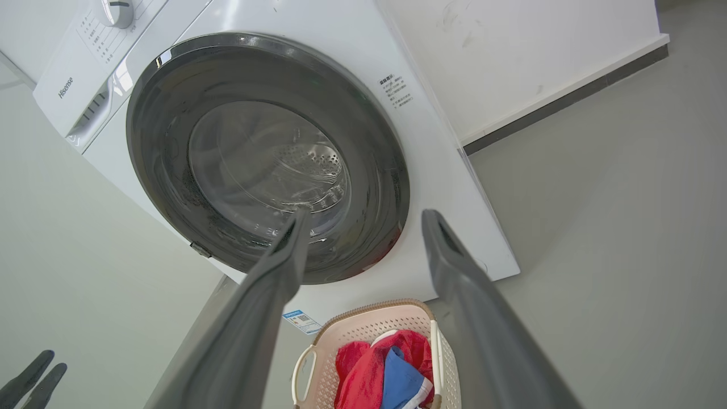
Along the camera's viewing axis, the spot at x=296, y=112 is 41 centimetres out.
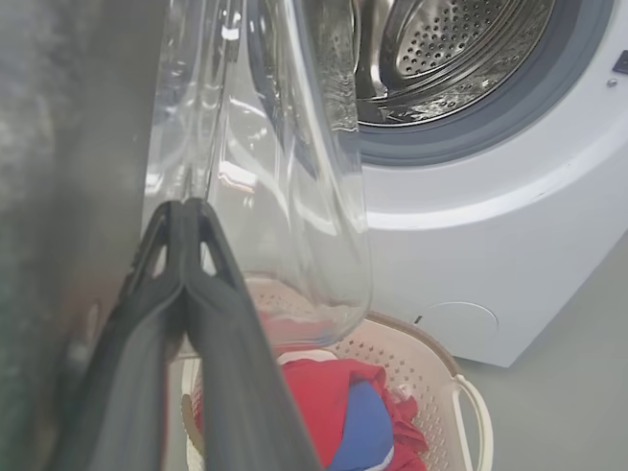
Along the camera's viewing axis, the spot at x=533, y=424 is 77 centimetres out.
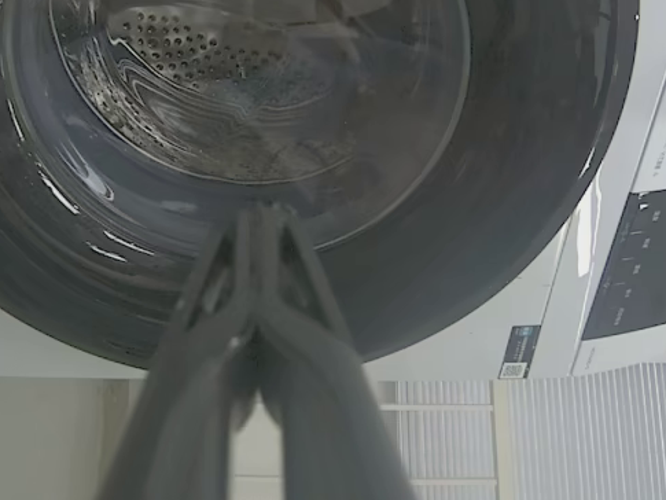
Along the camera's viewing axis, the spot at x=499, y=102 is 44 centimetres out.
